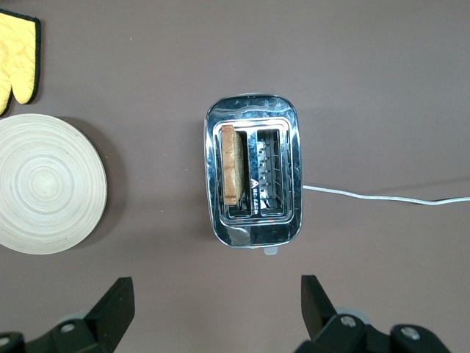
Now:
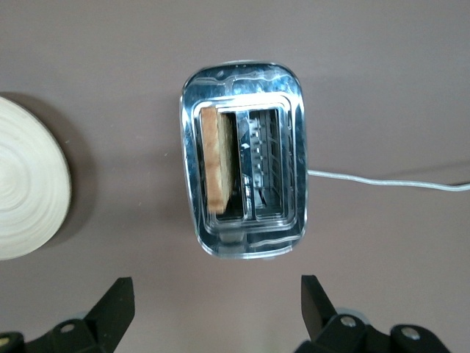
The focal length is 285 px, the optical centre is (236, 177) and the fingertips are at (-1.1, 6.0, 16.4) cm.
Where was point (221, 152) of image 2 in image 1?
[235, 160]
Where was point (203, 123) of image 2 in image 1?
[223, 137]
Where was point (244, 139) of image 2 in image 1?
[252, 151]
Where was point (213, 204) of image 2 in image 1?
[228, 198]
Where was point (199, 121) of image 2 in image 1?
[219, 137]
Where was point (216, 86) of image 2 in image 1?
[232, 111]
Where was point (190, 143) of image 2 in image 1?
[211, 154]
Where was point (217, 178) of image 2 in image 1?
[232, 177]
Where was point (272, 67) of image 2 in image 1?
[275, 98]
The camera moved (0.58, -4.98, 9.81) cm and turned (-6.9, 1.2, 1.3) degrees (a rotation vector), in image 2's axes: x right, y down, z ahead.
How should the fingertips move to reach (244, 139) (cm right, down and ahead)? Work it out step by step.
Same point in image 1: (252, 151)
Lens distortion: small
Corrected for the turn = (252, 151) rotated by (6.9, -1.2, -1.3) degrees = (245, 116)
Parallax in y = 116 - 139 = -23 px
Pixels from centre = 116 - 177 = -61 px
Depth = (focal length * move down - pixels from centre * move ahead) / parallax = (285 * (-4.98) - (-61) * 9.81) / (-23) = (-1419.3 - (-598.41)) / (-23) = -820.89 / (-23) = 35.7 cm
Right of the camera = (x - centre x) * depth / focal length = (244 - 236) * 35.7 / 285 = 1.0 cm
Down from the camera = (y - centre y) * depth / focal length = (139 - 177) * 35.7 / 285 = -4.8 cm
From the fingertips = (right, down, depth) - fingertips = (1.0, -4.8, 35.7) - (-1.1, 6.0, 16.4) = (2.1, -10.8, 19.3) cm
Is that point where the fingertips would close? no
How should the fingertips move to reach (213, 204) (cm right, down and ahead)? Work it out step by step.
Same point in image 1: (228, 198)
Lens distortion: small
Corrected for the turn = (228, 198) rotated by (6.9, -1.2, -1.3) degrees = (222, 164)
Parallax in y = 164 - 204 = -40 px
Pixels from centre = 164 - 177 = -13 px
Depth = (focal length * move down - pixels from centre * move ahead) / parallax = (285 * (-4.98) - (-13) * 9.81) / (-40) = (-1419.3 - (-127.53)) / (-40) = -1291.77 / (-40) = 32.3 cm
Right of the camera = (x - centre x) * depth / focal length = (213 - 236) * 32.3 / 285 = -2.6 cm
Down from the camera = (y - centre y) * depth / focal length = (204 - 177) * 32.3 / 285 = 3.1 cm
From the fingertips = (right, down, depth) - fingertips = (-2.6, 3.1, 32.3) - (-1.1, 6.0, 16.4) = (-1.5, -2.9, 15.9) cm
Is that point where the fingertips would close? no
